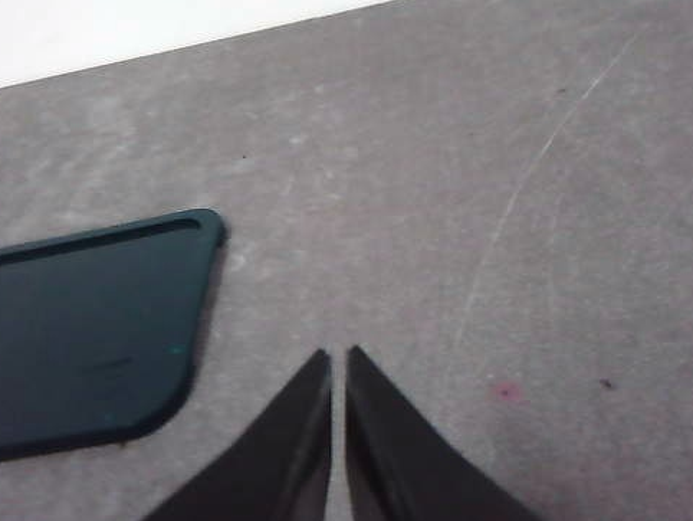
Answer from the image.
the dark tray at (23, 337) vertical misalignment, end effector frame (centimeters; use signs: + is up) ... -11.2
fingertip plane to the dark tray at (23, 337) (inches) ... 7.5
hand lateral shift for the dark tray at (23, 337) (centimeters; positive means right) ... -16.3
